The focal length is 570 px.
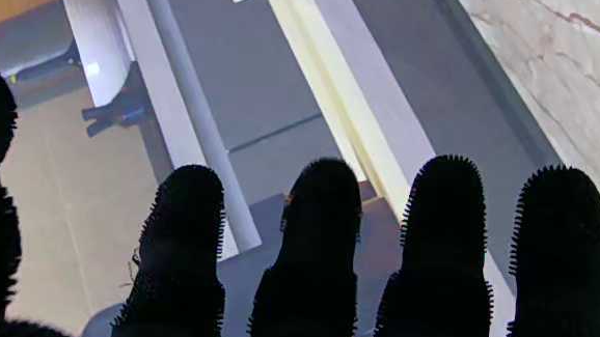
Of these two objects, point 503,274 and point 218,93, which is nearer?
point 503,274

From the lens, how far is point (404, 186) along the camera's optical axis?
0.442 metres

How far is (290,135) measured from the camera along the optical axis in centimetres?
46.1

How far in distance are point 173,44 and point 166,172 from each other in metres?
0.120

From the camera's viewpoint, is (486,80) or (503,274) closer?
(503,274)

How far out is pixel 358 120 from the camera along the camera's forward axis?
463 mm

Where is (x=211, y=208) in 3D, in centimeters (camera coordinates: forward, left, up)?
(14.2, 2.2, -1.0)

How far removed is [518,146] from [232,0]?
0.274m

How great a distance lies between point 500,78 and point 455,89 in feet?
0.130

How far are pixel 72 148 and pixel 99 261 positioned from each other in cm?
9.9

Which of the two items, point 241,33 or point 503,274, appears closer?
point 503,274

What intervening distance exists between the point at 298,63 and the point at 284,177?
10.3 centimetres

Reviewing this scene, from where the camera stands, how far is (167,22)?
500 millimetres

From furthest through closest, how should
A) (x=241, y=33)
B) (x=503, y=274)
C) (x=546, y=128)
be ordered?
(x=241, y=33), (x=546, y=128), (x=503, y=274)

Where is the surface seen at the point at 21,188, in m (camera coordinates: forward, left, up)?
(0.462, 0.231, -0.016)

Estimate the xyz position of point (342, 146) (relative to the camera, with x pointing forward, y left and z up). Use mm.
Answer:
(456, -33, 18)

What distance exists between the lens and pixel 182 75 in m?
0.483

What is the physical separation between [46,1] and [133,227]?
0.242 meters

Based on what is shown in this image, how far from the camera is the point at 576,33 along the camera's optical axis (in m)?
0.339

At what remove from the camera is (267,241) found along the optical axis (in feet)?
1.424

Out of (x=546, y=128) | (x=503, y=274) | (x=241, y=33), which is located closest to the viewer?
(x=503, y=274)

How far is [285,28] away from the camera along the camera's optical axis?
0.493 metres

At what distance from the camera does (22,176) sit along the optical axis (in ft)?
1.525
